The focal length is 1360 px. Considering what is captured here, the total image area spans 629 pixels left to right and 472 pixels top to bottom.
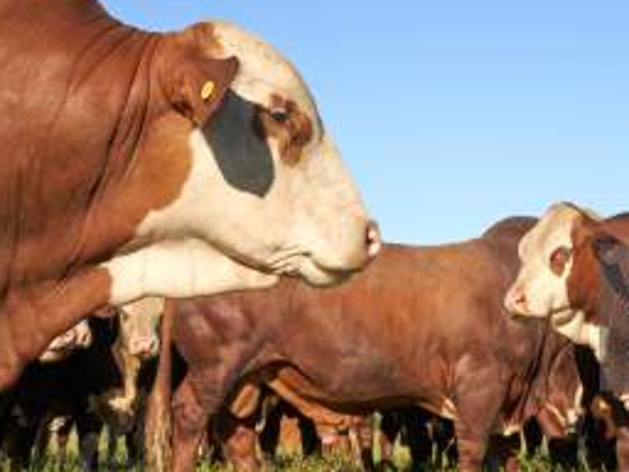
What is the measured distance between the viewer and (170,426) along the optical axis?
50.5 feet

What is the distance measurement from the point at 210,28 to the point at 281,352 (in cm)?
924

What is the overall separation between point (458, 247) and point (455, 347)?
1.34m

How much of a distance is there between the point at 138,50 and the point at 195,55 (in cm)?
23

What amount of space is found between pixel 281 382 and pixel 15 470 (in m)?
2.86

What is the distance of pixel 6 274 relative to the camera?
17.3ft

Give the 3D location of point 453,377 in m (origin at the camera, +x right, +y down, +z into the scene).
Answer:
(1.48, 1.50, 14.46)

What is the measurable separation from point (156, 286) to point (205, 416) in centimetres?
868

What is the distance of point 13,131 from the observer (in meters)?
5.15

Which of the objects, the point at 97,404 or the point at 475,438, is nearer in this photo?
the point at 475,438

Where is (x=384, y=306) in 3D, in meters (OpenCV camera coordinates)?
(0.75, 0.74, 14.51)

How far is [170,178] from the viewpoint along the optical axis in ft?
17.7

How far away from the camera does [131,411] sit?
19.7 metres

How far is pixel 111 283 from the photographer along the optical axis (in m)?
5.47

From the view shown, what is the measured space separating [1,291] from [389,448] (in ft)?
55.2

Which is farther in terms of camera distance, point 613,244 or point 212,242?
point 613,244

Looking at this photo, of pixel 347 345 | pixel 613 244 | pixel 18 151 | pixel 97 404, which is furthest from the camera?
pixel 97 404

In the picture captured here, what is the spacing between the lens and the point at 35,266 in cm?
533

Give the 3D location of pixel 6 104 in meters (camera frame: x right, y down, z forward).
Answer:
(-1.13, -0.49, 5.12)

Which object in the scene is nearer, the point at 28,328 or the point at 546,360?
the point at 28,328

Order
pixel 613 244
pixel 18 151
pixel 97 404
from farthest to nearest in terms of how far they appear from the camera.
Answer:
pixel 97 404 > pixel 613 244 > pixel 18 151

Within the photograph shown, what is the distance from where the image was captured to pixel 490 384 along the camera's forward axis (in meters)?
14.3

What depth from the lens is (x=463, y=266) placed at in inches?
585
